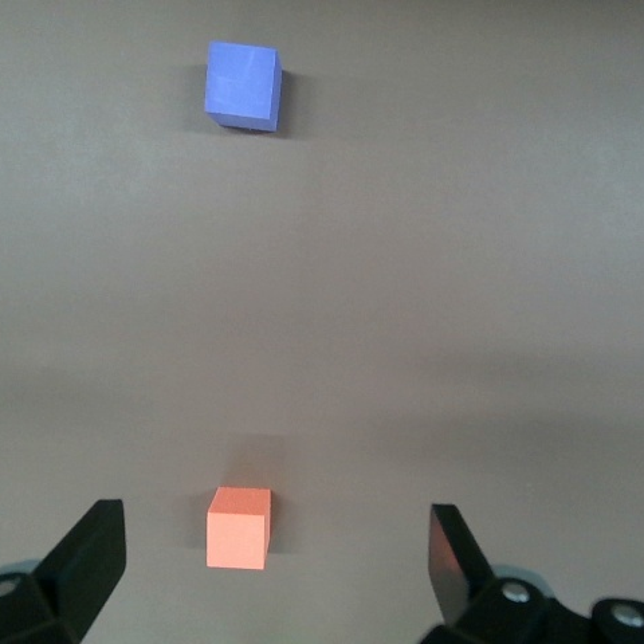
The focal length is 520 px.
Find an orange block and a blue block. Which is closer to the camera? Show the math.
Orange block: pixel (239, 513), depth ≈ 53.3 cm
Blue block: pixel (246, 73), depth ≈ 45.0 cm
Depths: 45.0 < 53.3
Closer: blue block
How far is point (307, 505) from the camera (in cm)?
58.4
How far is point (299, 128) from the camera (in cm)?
51.7
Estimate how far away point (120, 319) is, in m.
0.551
